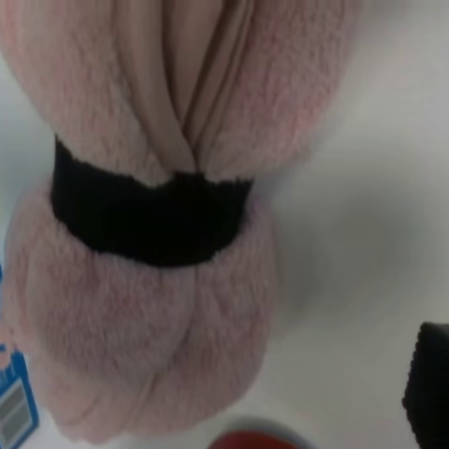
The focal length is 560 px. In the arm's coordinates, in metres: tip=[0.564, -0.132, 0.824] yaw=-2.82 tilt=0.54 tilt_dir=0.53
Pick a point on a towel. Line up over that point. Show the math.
Towel: at (148, 317)
Going straight down, the gripper lands at: (319, 200)
Error right in the image ≈ -0.024 m
Error up in the image ≈ -0.010 m
Image right, in the arm's axes = (cos(yaw), sin(yaw)) = (cos(-2.82), sin(-2.82)) = (-0.949, -0.316)
Image up, in the arm's axes = (-sin(yaw), cos(yaw)) = (0.316, -0.949)
Move = error right · image right + error up · image up = -0.024 · (-0.949, -0.316) + (-0.010) · (0.316, -0.949) = (0.020, 0.017) m
Target = tip + move = (0.564, -0.132) + (0.020, 0.017) = (0.584, -0.115) m
Distance to move = √(0.020² + 0.017²) = 0.026 m
Lined up already (within 0.02 m)? 0.026 ≥ 0.02, so no
